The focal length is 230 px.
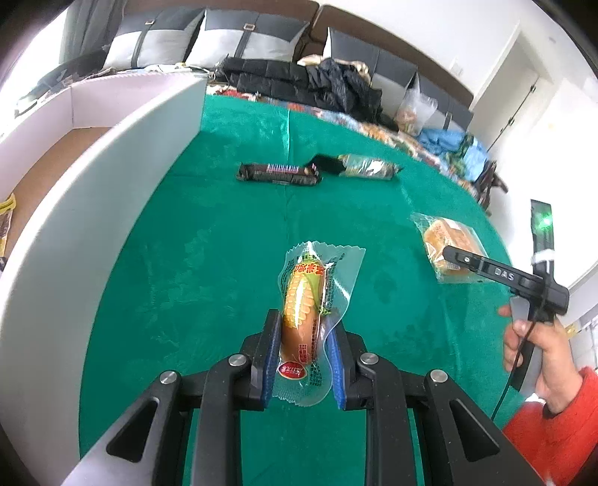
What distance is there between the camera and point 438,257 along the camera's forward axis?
0.259 meters

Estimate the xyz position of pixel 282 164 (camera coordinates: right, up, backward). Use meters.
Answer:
(-0.028, 0.134, -0.319)

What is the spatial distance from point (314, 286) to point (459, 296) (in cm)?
29.8

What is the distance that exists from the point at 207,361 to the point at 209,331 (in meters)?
0.024

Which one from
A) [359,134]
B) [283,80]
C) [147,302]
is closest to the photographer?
[147,302]

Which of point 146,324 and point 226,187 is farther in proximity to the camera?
point 226,187

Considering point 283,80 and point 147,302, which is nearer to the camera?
point 147,302

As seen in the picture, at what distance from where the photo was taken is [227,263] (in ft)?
0.656

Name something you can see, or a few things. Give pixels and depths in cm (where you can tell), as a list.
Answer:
- green cloth [224, 243]: 21.1 cm
- long green snack pack [362, 168]: 36.7 cm
- white-walled cardboard box [93, 194]
- black jacket [310, 82]: 77.4 cm
- clear wrapper [305, 299]

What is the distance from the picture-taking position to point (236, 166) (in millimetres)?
283

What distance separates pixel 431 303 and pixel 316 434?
0.213 m

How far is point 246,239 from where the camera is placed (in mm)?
222

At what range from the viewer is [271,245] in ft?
0.749

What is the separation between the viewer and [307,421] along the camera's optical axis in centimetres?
14.4

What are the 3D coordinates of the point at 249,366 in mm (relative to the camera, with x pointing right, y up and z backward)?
(-19, -39, -74)

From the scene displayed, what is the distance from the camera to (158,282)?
166 millimetres

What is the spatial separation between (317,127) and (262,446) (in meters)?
0.541

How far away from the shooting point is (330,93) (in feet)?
2.569
